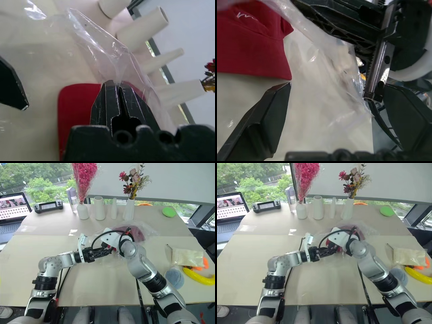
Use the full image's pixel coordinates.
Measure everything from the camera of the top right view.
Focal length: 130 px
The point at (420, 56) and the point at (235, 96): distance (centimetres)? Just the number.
15.8
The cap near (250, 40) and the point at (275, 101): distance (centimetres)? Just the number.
11.1
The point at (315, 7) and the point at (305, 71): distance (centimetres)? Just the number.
15.1
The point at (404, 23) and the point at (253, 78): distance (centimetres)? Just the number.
14.7
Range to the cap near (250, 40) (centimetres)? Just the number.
14.8
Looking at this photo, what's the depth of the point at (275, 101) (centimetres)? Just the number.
7.1
